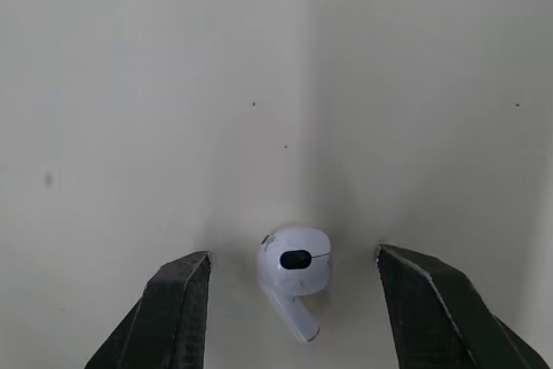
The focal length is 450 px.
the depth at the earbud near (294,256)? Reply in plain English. It's 10 centimeters away.
